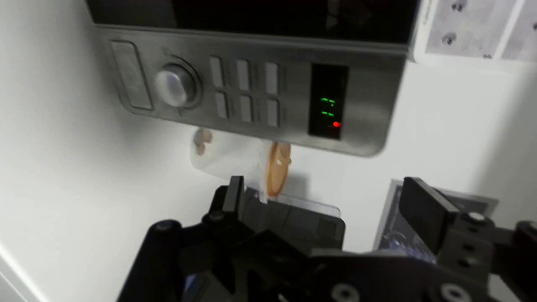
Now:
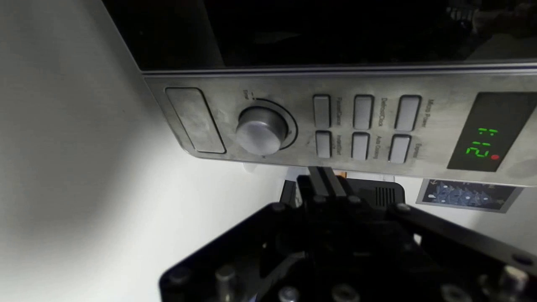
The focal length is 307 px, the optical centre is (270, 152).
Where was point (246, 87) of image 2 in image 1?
[165, 45]
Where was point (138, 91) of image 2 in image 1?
[92, 44]
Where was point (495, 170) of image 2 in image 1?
[338, 138]
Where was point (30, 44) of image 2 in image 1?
out of view
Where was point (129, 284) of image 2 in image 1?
[40, 198]
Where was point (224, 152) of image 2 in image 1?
[152, 108]
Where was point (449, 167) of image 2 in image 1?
[309, 133]
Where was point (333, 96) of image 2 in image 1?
[223, 58]
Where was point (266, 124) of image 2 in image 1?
[177, 77]
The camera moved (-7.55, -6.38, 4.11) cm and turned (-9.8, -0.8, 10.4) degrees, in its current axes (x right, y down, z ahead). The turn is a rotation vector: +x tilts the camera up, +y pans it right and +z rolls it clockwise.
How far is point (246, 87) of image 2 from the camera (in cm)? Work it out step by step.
Match in image 1: (165, 45)
Lens distortion: small
Without the rotation = (165, 45) rotated by (9.8, 0.8, -10.4) degrees = (139, 5)
Disparity in x = 139 − 246 = -107 px
Pixels from centre = 139 − 270 = -131 px
Depth = (focal length × move right − pixels from centre × move ahead) / disparity = (307 × (-7.55) − (-131) × 4.11) / (-107) = (-2317.85 − (-538.41)) / (-107) = -1779.44 / (-107) = 16.6 cm
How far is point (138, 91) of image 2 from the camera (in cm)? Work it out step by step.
Match in image 1: (92, 44)
Lens distortion: small
Without the rotation = (92, 44) rotated by (9.8, 0.8, -10.4) degrees = (63, 19)
Disparity in x = 63 − 138 = -75 px
Pixels from centre = 63 − 270 = -207 px
Depth = (focal length × move right − pixels from centre × move ahead) / disparity = (307 × (-7.55) − (-207) × 4.11) / (-75) = (-2317.85 − (-850.77)) / (-75) = -1467.08 / (-75) = 19.6 cm
